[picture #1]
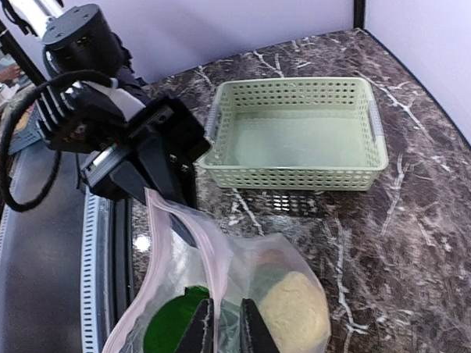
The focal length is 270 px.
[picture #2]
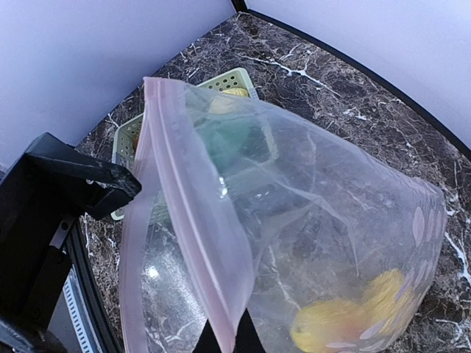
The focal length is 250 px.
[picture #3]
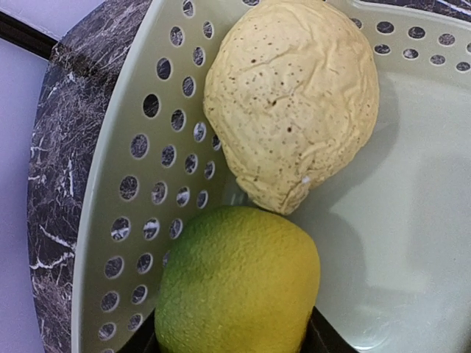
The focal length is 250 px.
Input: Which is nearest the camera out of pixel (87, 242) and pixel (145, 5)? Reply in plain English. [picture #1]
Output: Of pixel (87, 242) and pixel (145, 5), the camera is closer to pixel (87, 242).
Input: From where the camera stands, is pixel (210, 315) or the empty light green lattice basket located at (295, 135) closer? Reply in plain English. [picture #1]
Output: Between pixel (210, 315) and the empty light green lattice basket located at (295, 135), the one that comes first in depth is pixel (210, 315).
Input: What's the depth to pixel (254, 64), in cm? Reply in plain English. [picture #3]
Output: The camera is separated from pixel (254, 64) by 6.8 centimeters.
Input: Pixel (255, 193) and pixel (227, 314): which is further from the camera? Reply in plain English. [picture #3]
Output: Between pixel (255, 193) and pixel (227, 314), the one lying at greater depth is pixel (255, 193).
